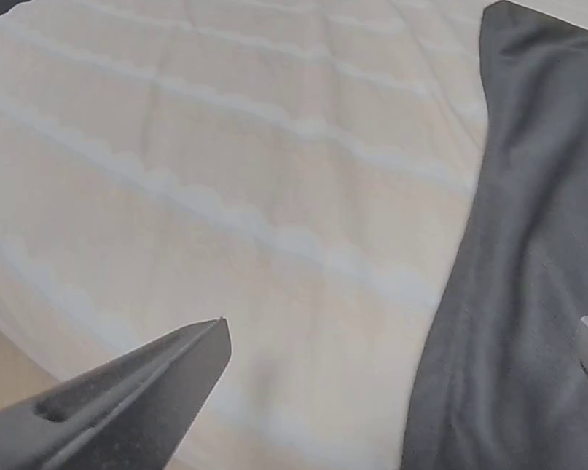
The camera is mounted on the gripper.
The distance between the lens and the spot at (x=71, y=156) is 9 in.
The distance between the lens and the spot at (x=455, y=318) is 6 in.
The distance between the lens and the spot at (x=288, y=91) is 10 in.
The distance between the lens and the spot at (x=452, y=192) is 8 in.
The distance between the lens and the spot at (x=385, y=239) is 7 in.
